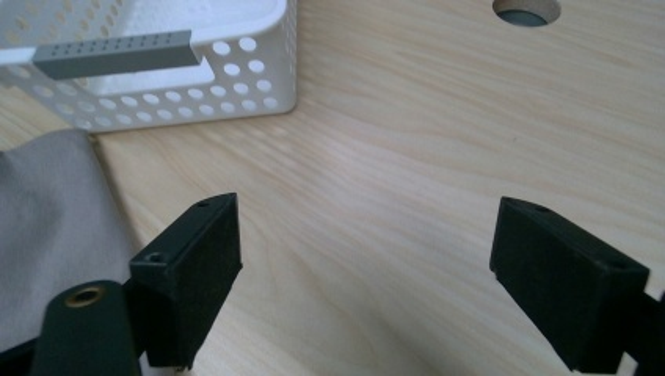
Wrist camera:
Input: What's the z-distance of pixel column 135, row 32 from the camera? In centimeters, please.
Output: 29.8 centimeters
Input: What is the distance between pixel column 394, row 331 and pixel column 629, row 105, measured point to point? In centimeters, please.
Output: 20.0 centimeters
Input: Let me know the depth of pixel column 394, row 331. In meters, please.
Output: 0.158 meters
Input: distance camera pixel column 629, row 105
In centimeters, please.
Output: 20.8 centimeters
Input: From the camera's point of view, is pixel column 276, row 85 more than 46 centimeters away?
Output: nope
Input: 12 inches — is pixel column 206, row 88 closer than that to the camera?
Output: yep
